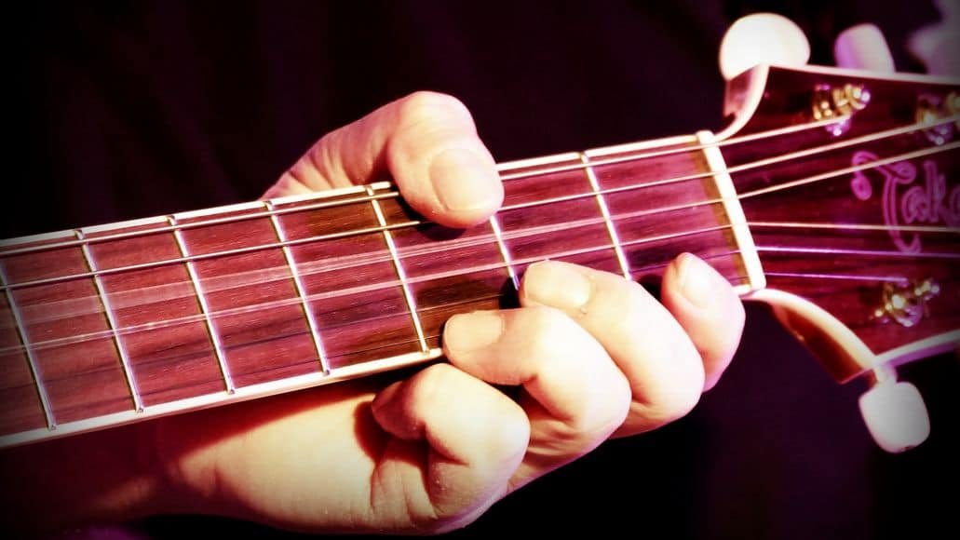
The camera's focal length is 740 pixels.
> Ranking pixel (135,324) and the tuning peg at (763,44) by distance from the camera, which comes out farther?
tuning peg at (763,44)
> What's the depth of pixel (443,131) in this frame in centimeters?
14.9
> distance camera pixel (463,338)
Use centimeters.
13.8
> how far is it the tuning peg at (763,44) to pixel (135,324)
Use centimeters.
15.2
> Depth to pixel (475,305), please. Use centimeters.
14.5
